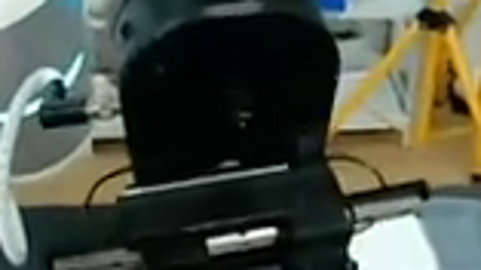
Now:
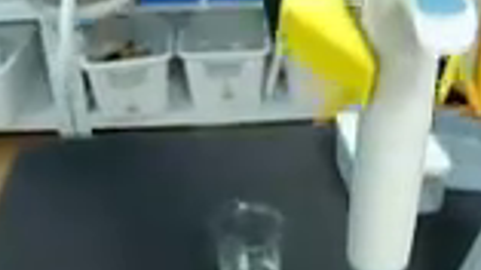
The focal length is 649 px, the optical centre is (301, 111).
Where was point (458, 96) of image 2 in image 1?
[462, 108]
